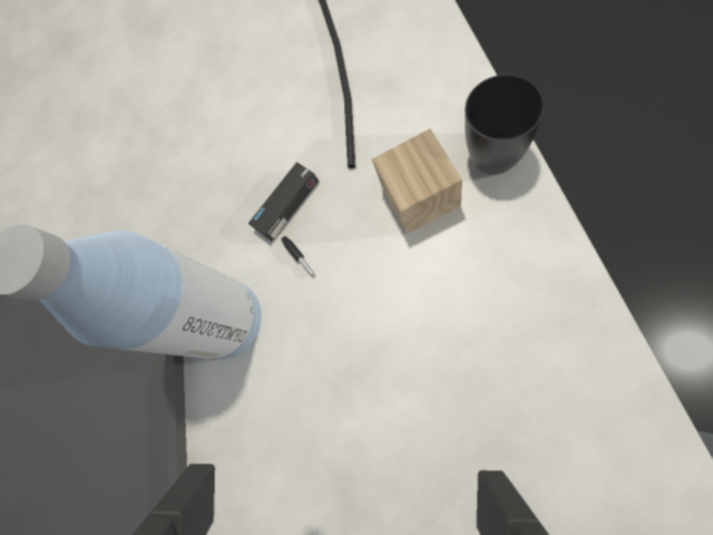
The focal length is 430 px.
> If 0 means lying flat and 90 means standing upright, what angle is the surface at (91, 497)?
0 degrees
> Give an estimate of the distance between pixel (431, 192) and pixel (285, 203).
12 centimetres
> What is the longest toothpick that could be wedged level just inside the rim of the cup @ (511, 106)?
5 centimetres
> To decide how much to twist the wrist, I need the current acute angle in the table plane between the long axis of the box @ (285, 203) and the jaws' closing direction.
53 degrees
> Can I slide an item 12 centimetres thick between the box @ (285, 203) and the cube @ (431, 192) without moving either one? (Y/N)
N
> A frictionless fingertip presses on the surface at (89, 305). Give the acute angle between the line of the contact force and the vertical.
62 degrees
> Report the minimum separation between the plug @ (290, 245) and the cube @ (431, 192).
8 centimetres
